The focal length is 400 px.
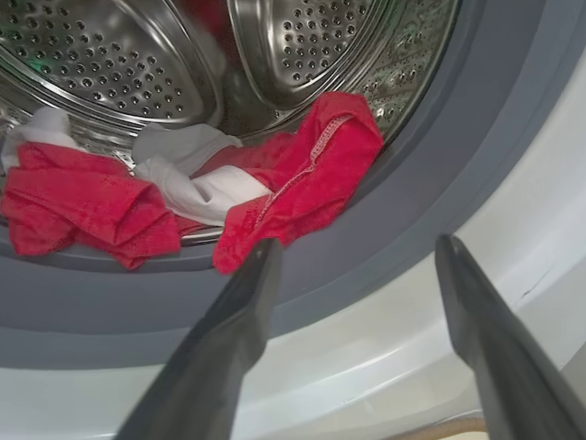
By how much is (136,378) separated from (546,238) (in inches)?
8.42

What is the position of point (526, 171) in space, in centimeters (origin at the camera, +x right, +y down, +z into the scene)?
(10.2, -2.0, 15.8)

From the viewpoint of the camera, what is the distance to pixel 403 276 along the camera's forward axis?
0.193m

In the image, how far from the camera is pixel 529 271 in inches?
7.58

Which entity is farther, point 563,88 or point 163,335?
point 163,335

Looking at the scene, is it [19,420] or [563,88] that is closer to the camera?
[563,88]

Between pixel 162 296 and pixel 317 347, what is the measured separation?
0.084 m

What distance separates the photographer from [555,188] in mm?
165

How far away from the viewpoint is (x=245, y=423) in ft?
0.790

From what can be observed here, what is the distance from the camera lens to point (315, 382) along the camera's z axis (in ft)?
0.775

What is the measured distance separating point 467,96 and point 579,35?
4.4 cm

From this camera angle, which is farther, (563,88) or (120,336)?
(120,336)

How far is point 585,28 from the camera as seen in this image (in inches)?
4.53

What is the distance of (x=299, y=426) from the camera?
0.823 feet

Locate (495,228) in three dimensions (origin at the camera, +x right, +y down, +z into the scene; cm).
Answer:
(9.7, 0.5, 17.9)

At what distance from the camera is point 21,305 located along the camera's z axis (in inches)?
7.36

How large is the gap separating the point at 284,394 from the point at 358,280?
9.3cm
